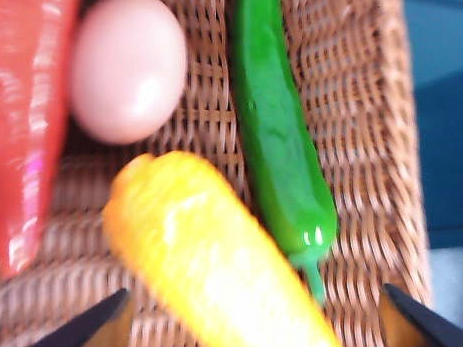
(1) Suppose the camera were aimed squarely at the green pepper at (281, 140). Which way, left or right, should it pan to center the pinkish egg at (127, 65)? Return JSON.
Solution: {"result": "left"}
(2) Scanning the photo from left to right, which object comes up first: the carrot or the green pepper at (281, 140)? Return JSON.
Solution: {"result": "the carrot"}
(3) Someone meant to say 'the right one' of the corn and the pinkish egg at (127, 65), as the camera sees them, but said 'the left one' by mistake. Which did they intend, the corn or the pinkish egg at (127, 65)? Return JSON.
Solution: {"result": "the corn"}
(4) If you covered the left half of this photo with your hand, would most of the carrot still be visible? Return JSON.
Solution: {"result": "no"}
